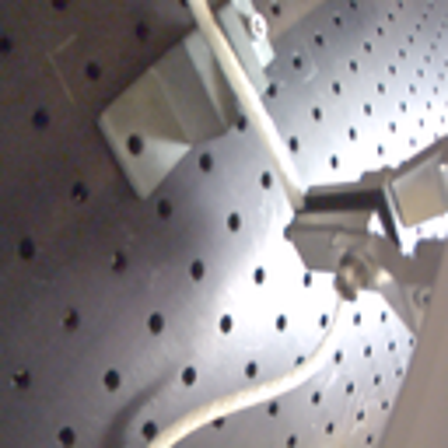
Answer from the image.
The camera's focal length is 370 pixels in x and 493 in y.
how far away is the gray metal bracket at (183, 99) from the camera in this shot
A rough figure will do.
approx. 13 cm

